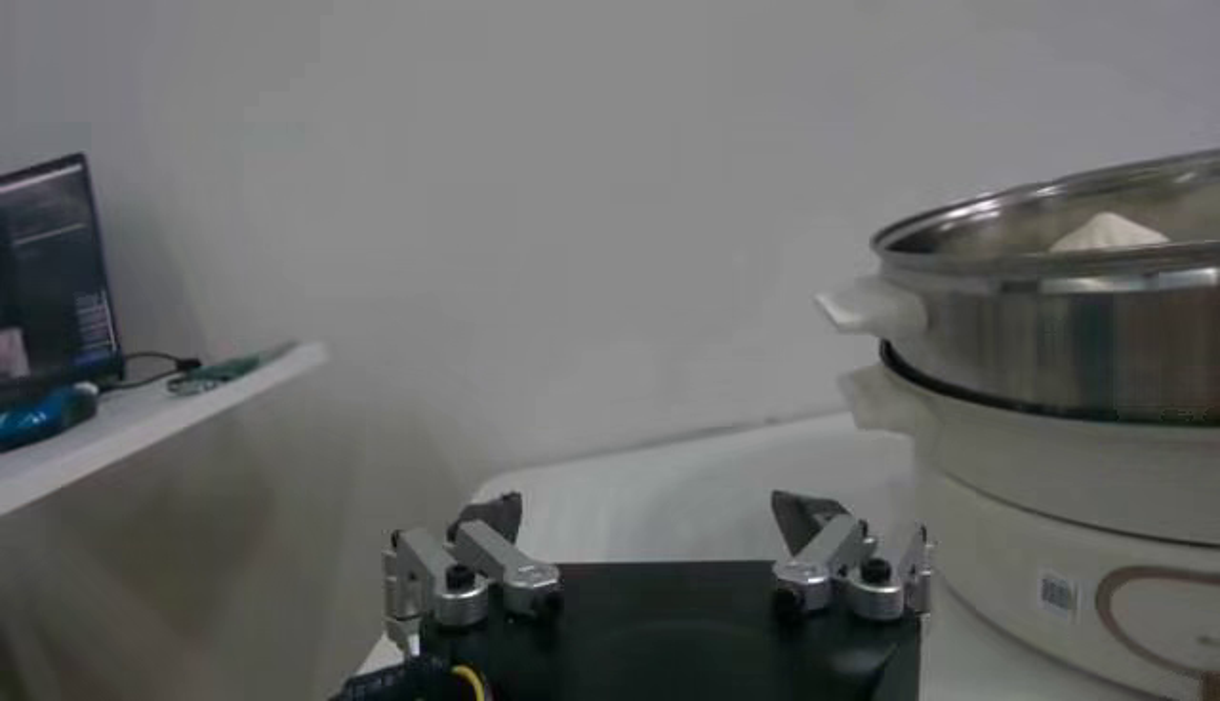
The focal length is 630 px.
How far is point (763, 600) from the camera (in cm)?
16.0
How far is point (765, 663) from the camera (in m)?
0.13
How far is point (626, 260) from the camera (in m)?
0.69
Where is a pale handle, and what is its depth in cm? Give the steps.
Position in the image: (874, 307)
Endpoints: (820, 307), (923, 307)
Span in pixels = 923 - 820 = 103 px
Real span ≈ 5.9 cm
Distance = focal length * real span / span in pixels = 630 * 5.9 / 103 = 36.1 cm
